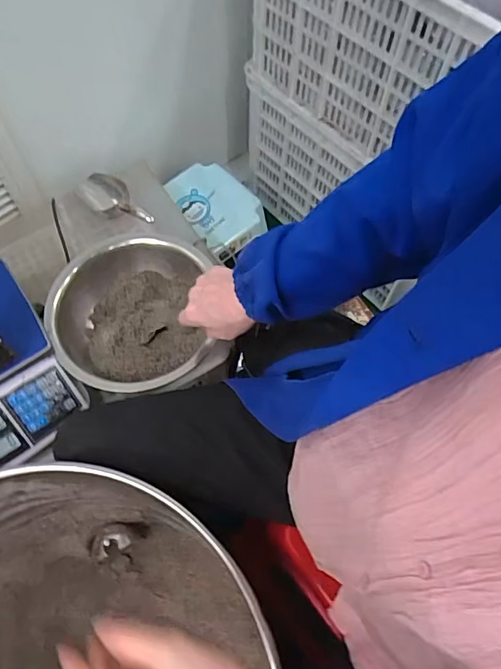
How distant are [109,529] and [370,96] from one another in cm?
88.8

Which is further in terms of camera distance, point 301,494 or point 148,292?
point 148,292

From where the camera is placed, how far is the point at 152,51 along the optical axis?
122.1 cm

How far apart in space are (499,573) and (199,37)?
1253 millimetres

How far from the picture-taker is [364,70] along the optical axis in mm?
914

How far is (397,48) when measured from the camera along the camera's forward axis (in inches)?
32.80

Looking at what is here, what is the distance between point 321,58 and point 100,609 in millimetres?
1066

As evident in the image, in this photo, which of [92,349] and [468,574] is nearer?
[468,574]

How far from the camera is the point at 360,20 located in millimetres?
852

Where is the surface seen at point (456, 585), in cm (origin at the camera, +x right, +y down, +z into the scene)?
(12.2, 15.1, 29.6)

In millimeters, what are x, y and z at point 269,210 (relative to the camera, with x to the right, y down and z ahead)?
(49, -346, 1427)

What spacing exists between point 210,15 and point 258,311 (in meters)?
0.877

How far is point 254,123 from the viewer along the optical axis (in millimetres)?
1228

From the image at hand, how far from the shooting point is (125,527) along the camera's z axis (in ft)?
2.594

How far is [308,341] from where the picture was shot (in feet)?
2.619

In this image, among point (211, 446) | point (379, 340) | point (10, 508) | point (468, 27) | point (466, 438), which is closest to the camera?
point (466, 438)

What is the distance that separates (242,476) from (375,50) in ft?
2.429

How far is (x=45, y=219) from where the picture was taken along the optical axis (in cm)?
104.0

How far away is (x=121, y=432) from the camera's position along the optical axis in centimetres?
56.5

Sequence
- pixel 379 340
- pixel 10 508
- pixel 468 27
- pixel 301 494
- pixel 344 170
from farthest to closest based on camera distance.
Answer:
1. pixel 344 170
2. pixel 468 27
3. pixel 10 508
4. pixel 301 494
5. pixel 379 340

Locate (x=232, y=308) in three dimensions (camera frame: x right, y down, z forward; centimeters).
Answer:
(-2.3, -2.9, 58.6)

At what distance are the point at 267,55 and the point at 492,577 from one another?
1078 mm
